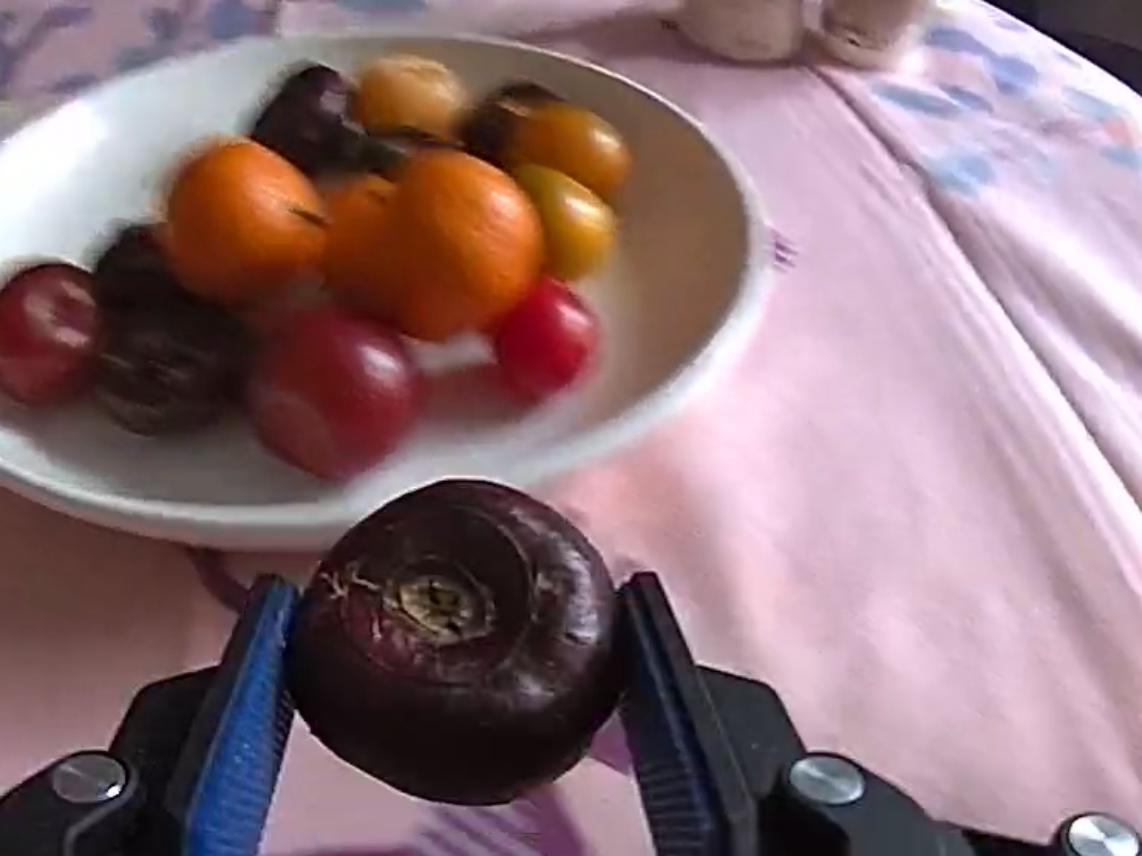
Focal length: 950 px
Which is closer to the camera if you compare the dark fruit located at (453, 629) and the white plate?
The dark fruit.
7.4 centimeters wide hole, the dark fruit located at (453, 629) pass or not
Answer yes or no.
Yes.
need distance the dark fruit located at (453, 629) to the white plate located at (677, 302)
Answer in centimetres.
17.5 centimeters.
